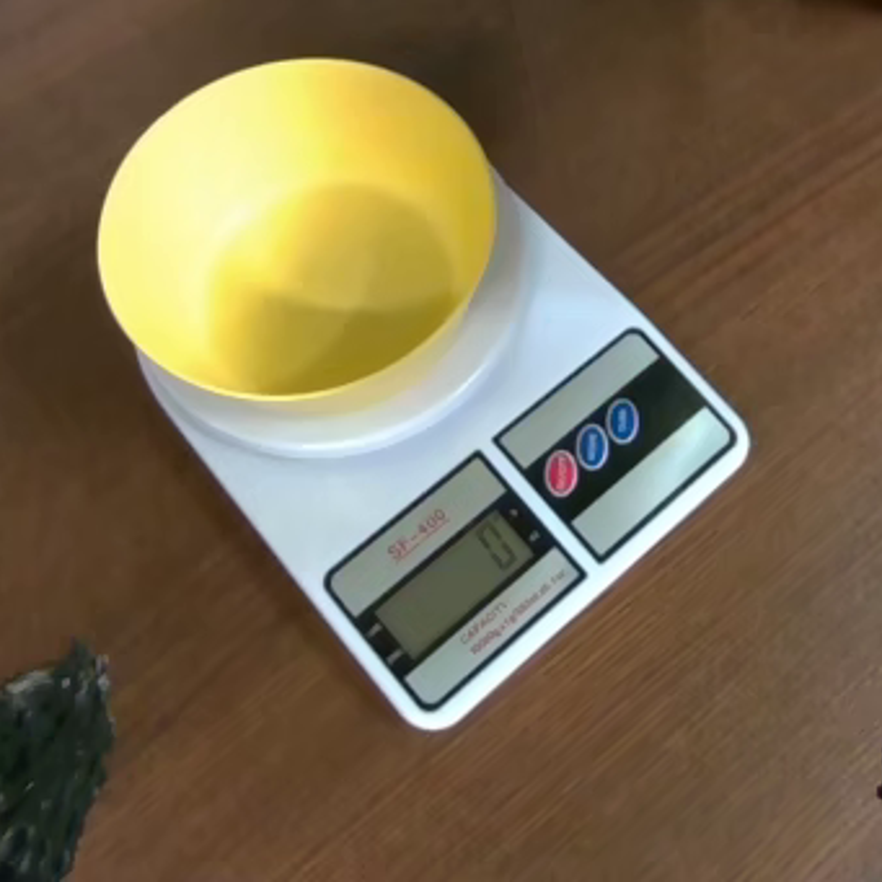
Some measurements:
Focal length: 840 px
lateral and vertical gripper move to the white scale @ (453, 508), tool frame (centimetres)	left 1.9; down 7.9
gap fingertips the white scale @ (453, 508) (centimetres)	18.7
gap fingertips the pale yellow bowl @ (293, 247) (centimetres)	23.5
